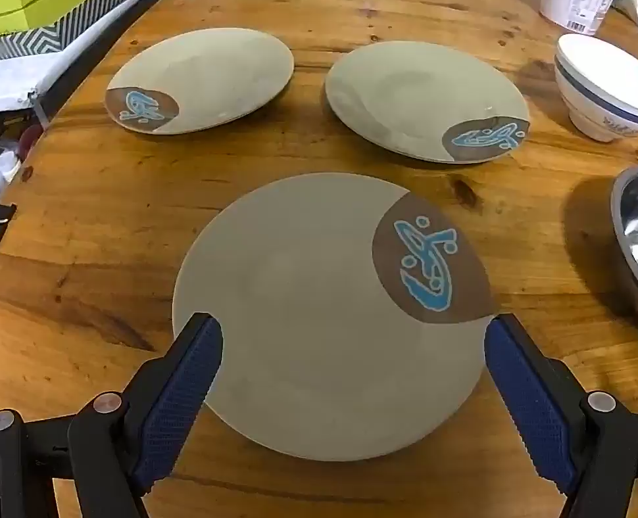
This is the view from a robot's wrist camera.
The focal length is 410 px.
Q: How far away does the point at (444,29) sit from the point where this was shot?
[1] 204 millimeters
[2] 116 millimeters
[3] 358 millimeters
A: 3
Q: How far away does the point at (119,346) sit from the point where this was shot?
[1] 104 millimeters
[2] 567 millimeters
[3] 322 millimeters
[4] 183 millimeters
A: 4
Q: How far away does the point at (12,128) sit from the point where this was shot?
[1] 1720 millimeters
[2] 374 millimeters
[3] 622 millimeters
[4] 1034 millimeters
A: 3
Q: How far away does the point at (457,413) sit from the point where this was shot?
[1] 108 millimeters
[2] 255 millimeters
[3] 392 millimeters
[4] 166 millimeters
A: 4
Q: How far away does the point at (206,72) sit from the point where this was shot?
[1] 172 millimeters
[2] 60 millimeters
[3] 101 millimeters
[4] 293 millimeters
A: 4
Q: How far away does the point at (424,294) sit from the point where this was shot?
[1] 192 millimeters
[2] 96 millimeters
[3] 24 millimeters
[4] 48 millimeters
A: 1
